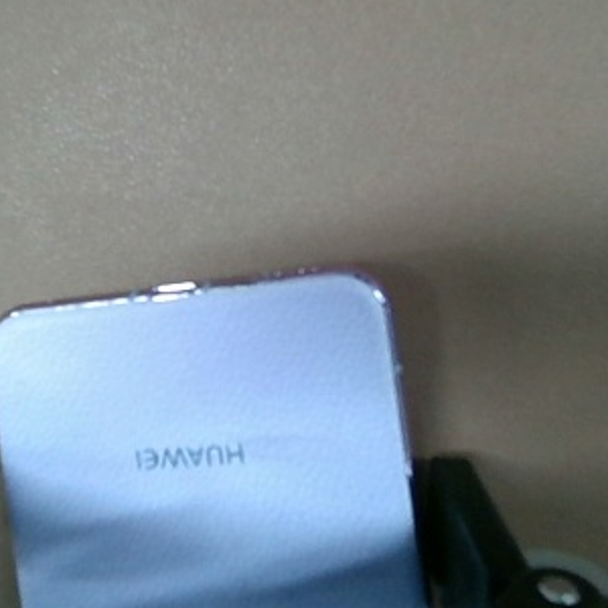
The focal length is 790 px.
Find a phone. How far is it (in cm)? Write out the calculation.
Pixel: (205, 461)
Edge pixels: (10, 516), (410, 462)
Apparent size = √((410 − 10)² + (516 − 462)²) = 404 px
Actual size ≈ 7.4 cm
Distance from the camera = focal length × actual size / apparent size = 790 × 7.4 / 404 = 14.5 cm
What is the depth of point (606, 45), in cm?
14.7
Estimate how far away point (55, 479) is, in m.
0.144
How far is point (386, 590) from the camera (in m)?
0.134
